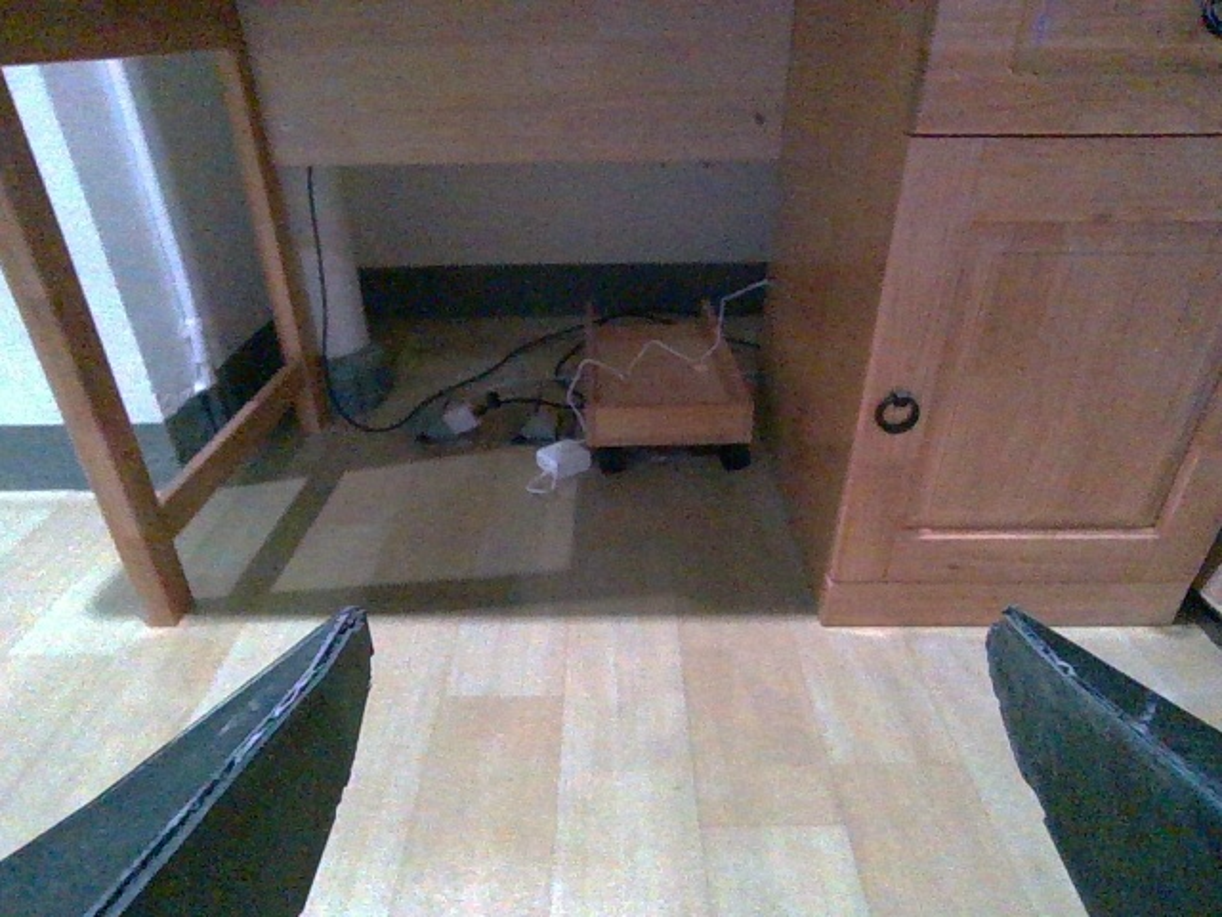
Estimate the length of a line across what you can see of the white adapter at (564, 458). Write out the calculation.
Physical size ≈ 8.0 cm
Opposite edges: (539, 467), (588, 451)
Apparent size = sqrt((588 - 539)^2 + (467 - 451)^2) = 52 px
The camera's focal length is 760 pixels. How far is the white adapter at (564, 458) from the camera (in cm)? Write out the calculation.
Distance from the camera = focal length * physical size / apparent size = 760 * 8.0 / 52 = 116.9 cm
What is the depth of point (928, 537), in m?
0.806
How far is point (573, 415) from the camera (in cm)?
131.8
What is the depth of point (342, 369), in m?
1.311
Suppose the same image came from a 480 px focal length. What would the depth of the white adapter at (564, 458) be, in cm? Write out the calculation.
Distance from the camera = focal length * physical size / apparent size = 480 * 8.0 / 52 = 73.8 cm
